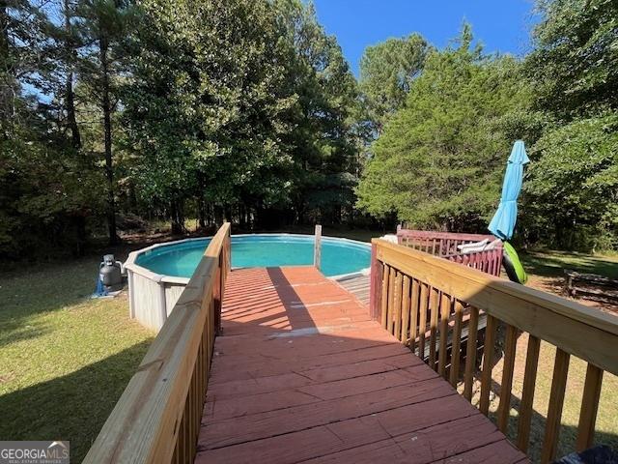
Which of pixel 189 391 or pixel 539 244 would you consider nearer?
pixel 189 391

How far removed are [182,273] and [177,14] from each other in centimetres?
863

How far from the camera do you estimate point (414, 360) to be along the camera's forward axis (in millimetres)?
2467

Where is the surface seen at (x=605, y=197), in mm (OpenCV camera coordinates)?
(5507, -636, 6125)

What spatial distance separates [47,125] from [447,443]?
13.6 meters

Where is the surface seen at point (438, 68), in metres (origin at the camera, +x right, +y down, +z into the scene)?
(4.20, -5.30, 10.69)

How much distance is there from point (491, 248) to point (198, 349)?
4.52 metres

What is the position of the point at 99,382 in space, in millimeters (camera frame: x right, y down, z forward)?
(-2452, 1761, 3873)

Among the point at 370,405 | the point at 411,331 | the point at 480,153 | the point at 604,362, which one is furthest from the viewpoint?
the point at 480,153

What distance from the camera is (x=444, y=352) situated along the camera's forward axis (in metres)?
2.16

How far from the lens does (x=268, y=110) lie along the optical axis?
1267cm

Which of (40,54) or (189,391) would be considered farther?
(40,54)

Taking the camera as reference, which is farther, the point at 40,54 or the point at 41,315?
the point at 40,54

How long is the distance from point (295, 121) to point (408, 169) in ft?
21.7

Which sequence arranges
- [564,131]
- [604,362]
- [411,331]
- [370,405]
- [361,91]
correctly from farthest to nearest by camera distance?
[361,91] → [564,131] → [411,331] → [370,405] → [604,362]

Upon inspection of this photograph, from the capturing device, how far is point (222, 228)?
441 cm

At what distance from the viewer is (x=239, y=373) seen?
2299 mm

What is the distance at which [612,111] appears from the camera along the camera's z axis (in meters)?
5.63

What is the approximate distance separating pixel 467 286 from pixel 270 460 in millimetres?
1384

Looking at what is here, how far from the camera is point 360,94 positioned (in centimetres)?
1922

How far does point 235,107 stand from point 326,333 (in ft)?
33.3

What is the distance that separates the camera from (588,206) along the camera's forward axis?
23.2 feet

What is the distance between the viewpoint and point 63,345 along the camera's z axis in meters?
4.69
